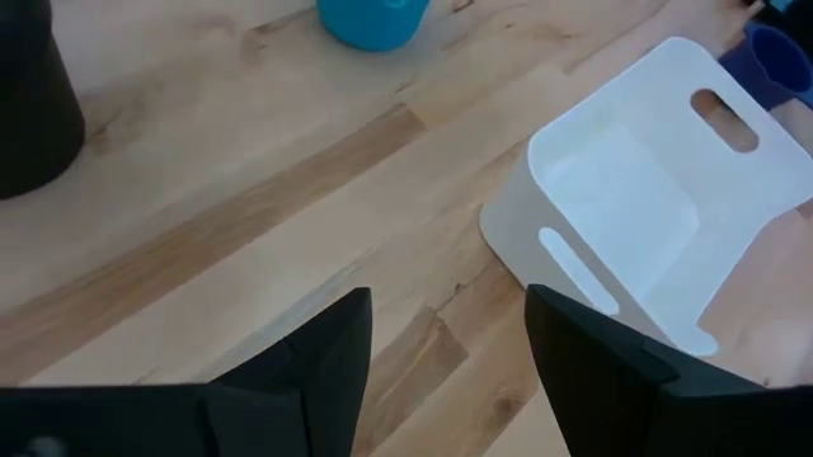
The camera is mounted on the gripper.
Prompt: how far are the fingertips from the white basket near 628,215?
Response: approximately 28.0 centimetres

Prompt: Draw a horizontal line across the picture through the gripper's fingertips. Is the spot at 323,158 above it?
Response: yes

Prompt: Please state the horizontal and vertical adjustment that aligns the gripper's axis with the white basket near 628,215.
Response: 16.6 centimetres right, then 4.4 centimetres down

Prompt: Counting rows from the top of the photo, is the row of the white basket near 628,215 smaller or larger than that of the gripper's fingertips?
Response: smaller

